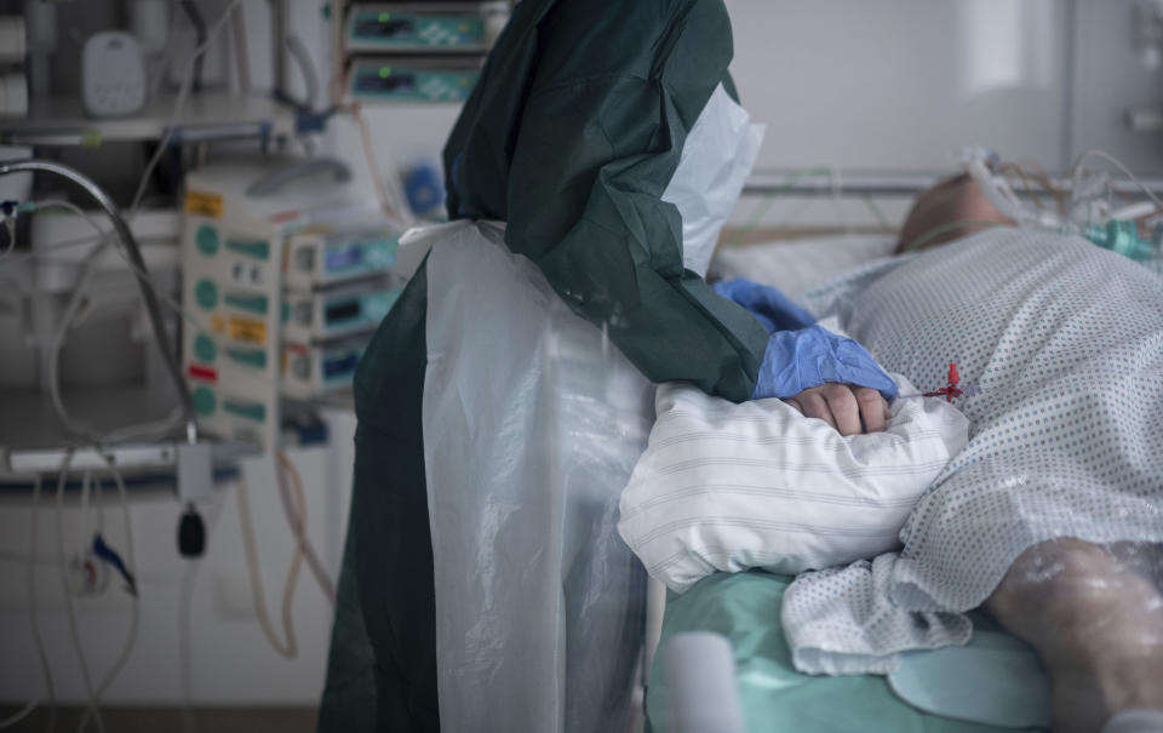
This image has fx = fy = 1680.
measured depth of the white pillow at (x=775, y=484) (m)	1.76
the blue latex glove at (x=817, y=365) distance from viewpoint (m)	1.89
